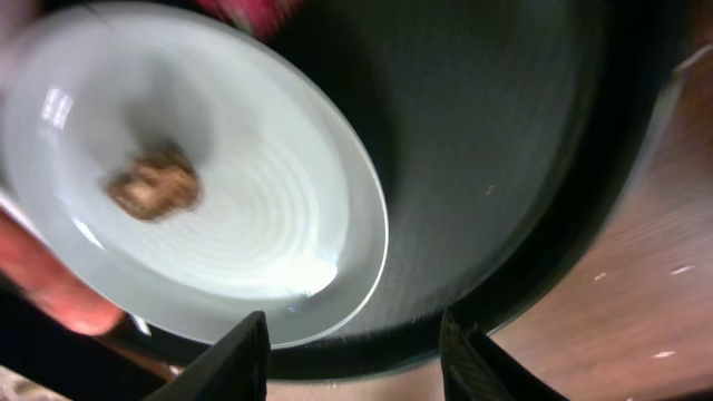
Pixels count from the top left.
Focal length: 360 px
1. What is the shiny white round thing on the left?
A plate or shallow dish
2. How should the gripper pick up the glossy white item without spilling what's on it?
Pinch the rim gently and keep it level
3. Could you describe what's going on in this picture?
A glossy white dish holding a small brown lump sits partly over a large, dark, rounded tray or pan. Two black gripper fingers reach in from the bottom edge, and a brown, wood-like surface shows on the right. Blurry red and pink things are visible at the left and top.
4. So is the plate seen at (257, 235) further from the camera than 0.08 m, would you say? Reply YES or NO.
YES.
